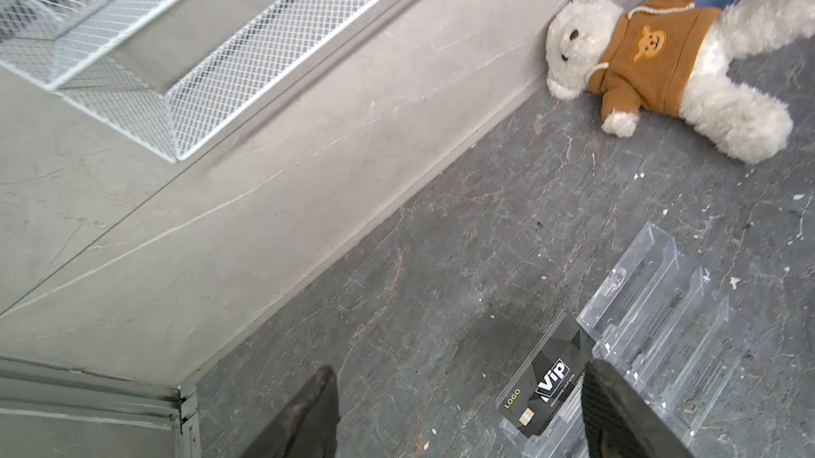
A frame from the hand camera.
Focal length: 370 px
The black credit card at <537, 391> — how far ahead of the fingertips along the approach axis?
12.7 cm ahead.

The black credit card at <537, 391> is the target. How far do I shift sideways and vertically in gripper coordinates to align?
It's 6.1 cm right and 18.1 cm down in the gripper's frame.

